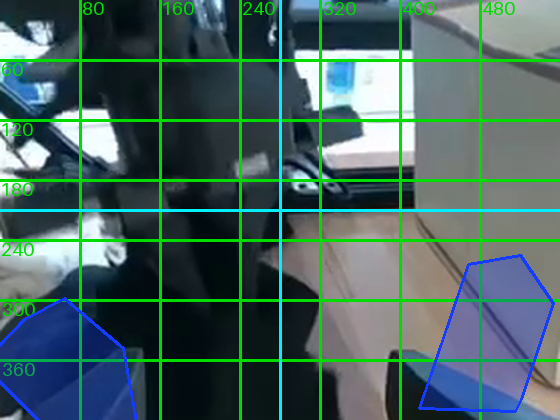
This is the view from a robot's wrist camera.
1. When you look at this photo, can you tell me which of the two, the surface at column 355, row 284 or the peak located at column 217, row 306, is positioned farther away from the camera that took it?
The surface at column 355, row 284.
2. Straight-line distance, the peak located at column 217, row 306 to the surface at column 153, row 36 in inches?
4.9 inches.
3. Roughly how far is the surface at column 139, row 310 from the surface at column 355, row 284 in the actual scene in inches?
10.4 inches.
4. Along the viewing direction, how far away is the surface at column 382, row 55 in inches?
42.5 inches.
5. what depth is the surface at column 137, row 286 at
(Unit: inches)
13.1 inches.
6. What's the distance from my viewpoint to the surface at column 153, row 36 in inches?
10.9 inches.
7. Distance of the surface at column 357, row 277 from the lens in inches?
22.2 inches.
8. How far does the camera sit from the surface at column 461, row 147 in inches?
20.9 inches.
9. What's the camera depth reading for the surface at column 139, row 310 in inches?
12.9 inches.
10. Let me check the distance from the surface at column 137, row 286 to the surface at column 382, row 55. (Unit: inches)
32.8 inches.
